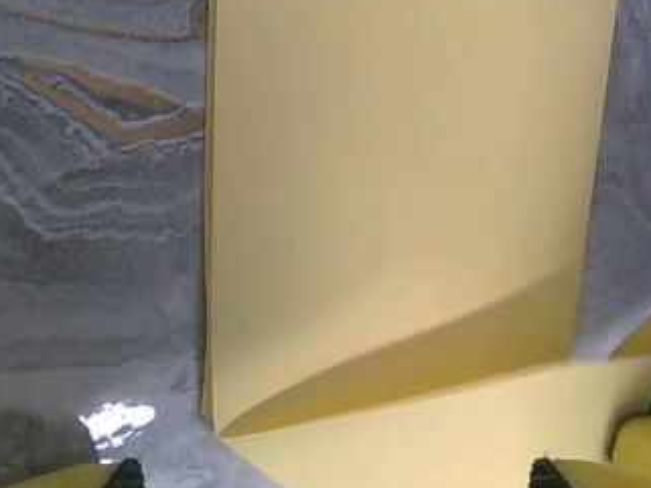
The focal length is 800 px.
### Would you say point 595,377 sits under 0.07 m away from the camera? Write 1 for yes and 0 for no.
0

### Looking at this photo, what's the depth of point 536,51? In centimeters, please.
14.5

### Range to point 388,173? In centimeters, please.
12.2

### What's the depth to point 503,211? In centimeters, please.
14.8

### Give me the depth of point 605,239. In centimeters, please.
18.2

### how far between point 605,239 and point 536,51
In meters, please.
0.057

